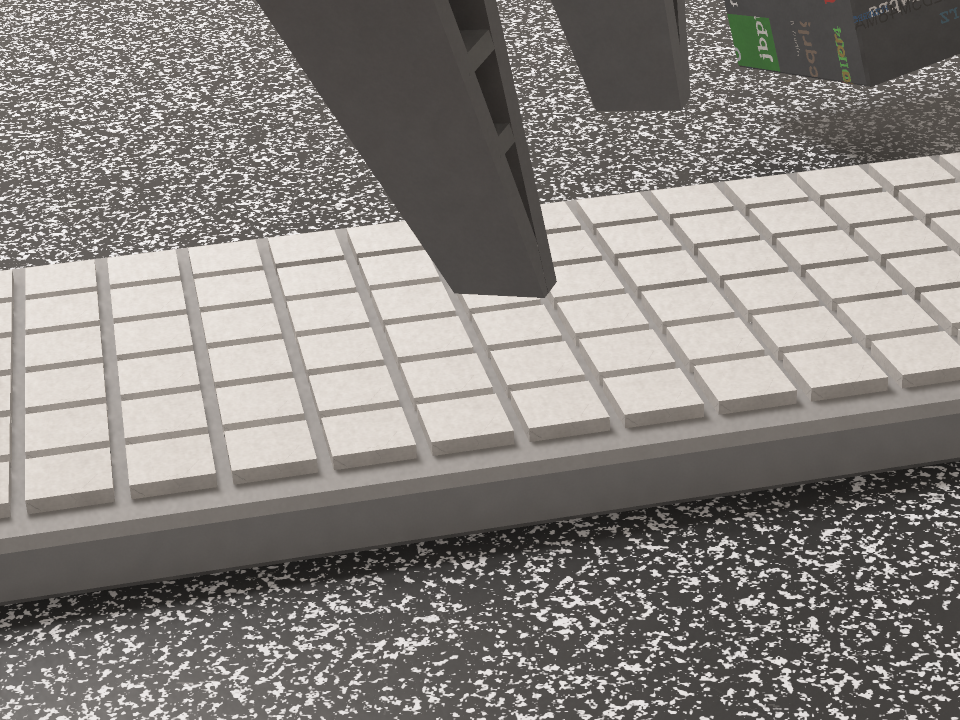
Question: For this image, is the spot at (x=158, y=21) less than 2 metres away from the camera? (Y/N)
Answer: Y

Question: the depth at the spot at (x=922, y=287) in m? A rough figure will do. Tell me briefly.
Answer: Looks like 0.42 metres.

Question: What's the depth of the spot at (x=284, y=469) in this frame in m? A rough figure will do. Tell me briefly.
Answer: 0.36 metres.

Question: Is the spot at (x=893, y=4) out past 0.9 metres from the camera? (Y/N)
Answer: N

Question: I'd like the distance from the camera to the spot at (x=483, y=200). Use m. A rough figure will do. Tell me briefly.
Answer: Looks like 0.24 metres.

